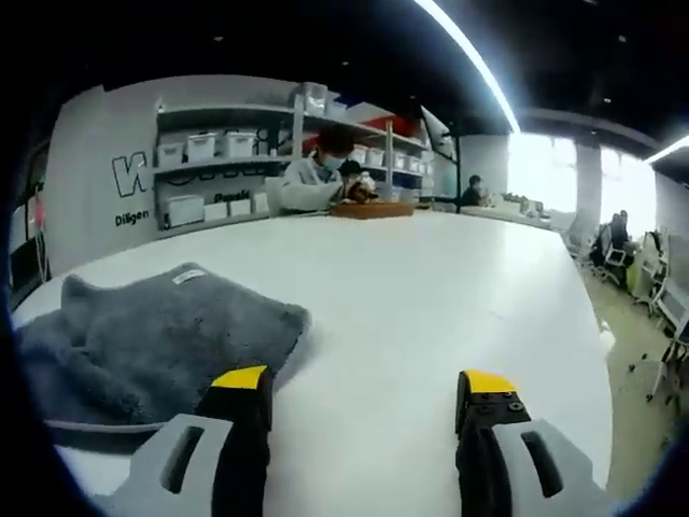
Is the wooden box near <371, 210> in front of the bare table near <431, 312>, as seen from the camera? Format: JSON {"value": false}
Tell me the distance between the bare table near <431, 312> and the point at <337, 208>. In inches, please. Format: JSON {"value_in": 34.3}
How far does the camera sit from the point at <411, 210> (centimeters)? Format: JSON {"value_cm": 107.4}
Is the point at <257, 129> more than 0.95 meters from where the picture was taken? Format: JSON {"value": true}
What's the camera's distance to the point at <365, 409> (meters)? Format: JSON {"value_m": 0.110}
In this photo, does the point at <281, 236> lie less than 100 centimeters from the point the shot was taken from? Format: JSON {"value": true}
